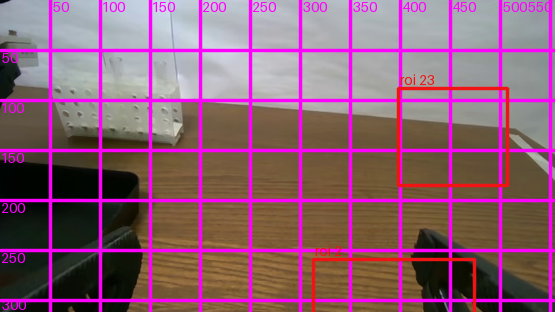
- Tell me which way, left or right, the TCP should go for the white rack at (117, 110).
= left
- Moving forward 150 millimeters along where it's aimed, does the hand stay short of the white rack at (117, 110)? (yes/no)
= yes
